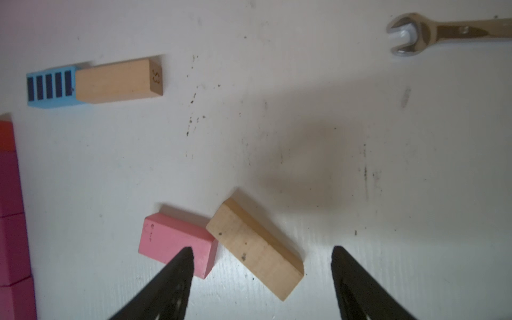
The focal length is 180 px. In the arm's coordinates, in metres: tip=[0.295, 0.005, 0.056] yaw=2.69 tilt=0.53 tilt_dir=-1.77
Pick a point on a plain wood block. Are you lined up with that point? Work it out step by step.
Plain wood block: at (254, 249)
Going straight down, the gripper lands at: (268, 230)
Gap right in the picture ≈ -0.010 m
Gap up in the picture ≈ -0.012 m
Picture right, in the arm's axes = (cos(yaw), sin(yaw)) = (cos(2.69), sin(2.69)) = (-0.900, 0.436)
Picture up, in the arm's axes = (-sin(yaw), cos(yaw)) = (-0.436, -0.900)
Move = gap right * picture right + gap up * picture up = -0.010 * (-0.900, 0.436) + (-0.012) * (-0.436, -0.900) = (0.014, 0.006) m
Goal = tip + move = (0.295, 0.005) + (0.014, 0.006) = (0.309, 0.011) m
Length of the move = sqrt(0.014^2 + 0.006^2) = 0.015 m
Lined up (within 0.02 m)? 0.015 < 0.02, so yes
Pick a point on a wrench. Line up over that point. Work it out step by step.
Wrench: at (443, 32)
Going straight down, the gripper lands at: (268, 230)
Gap right in the picture ≈ 0.121 m
Gap up in the picture ≈ 0.134 m
Picture right, in the arm's axes = (cos(yaw), sin(yaw)) = (cos(2.69), sin(2.69)) = (-0.900, 0.436)
Picture up, in the arm's axes = (-sin(yaw), cos(yaw)) = (-0.436, -0.900)
Move = gap right * picture right + gap up * picture up = 0.121 * (-0.900, 0.436) + 0.134 * (-0.436, -0.900) = (-0.167, -0.068) m
Goal = tip + move = (0.295, 0.005) + (-0.167, -0.068) = (0.128, -0.063) m
Length of the move = sqrt((-0.167)^2 + (-0.068)^2) = 0.180 m
Lined up already (within 0.02 m)? 0.180 >= 0.02, so no
